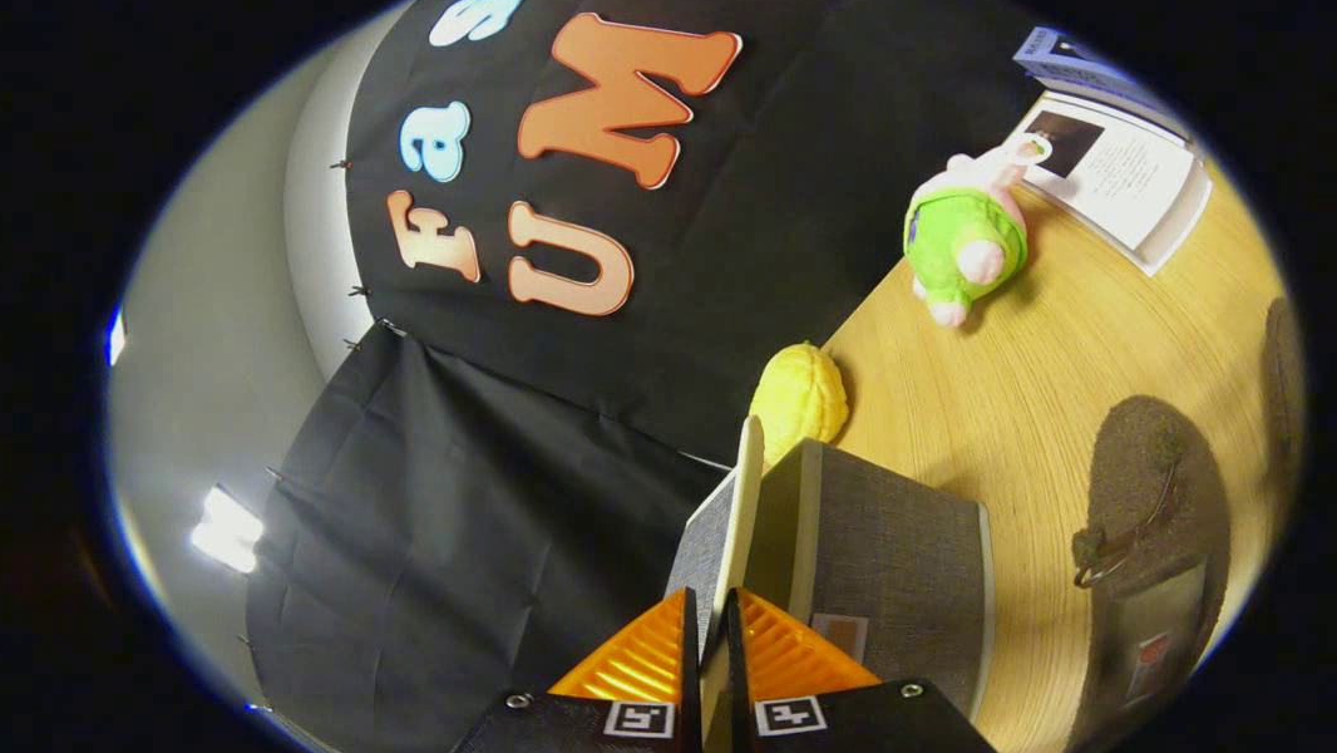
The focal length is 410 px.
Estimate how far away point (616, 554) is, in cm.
90.6
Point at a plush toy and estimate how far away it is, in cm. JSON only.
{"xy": [965, 244], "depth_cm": 23.0}
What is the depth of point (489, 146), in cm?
53.7
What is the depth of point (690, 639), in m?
0.105
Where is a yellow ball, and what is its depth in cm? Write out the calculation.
Location: (798, 404)
Endpoints: (754, 414), (841, 385)
Span in the image = √((841 - 754)² + (414 - 385)²) = 92 px
Actual span ≈ 11.6 cm
Distance = focal length × actual span / span in the image = 410 × 11.6 / 92 = 51.7 cm
